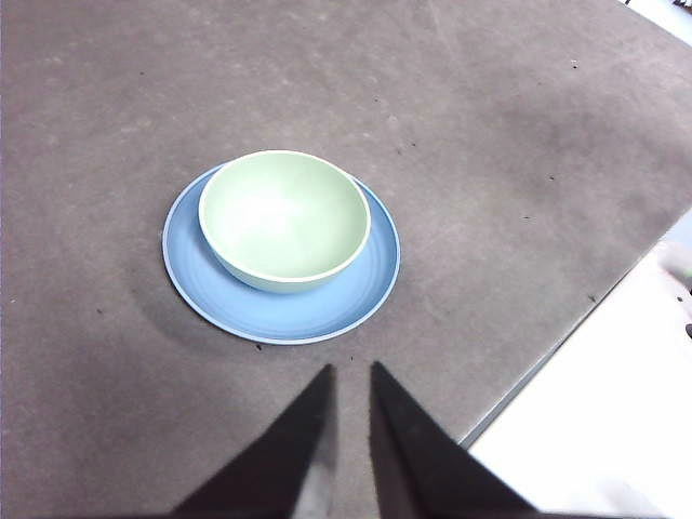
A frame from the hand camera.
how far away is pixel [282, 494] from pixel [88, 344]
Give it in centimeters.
34.8cm

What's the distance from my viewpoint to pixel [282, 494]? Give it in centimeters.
7.1cm

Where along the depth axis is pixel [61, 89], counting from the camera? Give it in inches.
20.0in

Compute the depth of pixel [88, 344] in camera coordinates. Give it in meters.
0.364m

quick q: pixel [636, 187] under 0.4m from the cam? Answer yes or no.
No

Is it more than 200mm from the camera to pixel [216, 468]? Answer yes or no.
Yes

